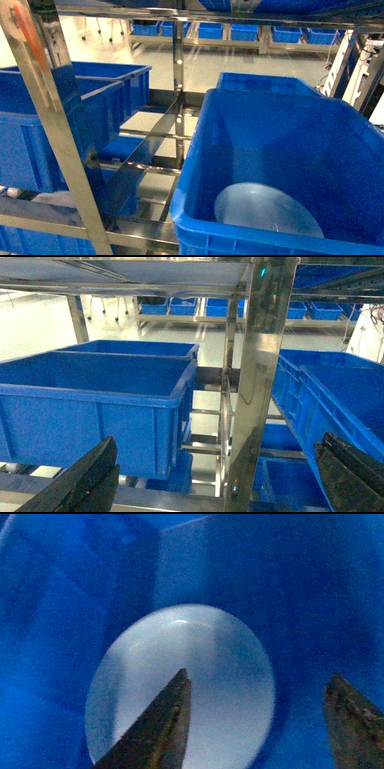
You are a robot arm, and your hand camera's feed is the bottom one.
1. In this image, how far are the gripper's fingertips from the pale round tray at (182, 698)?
26 millimetres.
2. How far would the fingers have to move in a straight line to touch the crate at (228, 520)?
403 millimetres.
